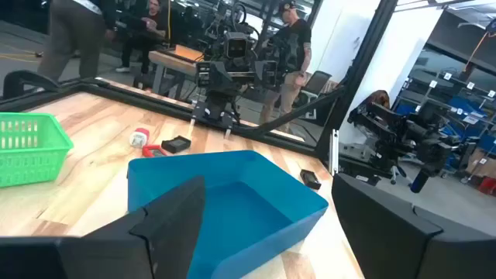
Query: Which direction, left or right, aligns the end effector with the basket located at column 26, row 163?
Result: Left.
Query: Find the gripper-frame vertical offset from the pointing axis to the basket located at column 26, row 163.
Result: Down 7.3 cm.
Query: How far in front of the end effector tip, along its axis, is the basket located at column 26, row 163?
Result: 17.9 cm.
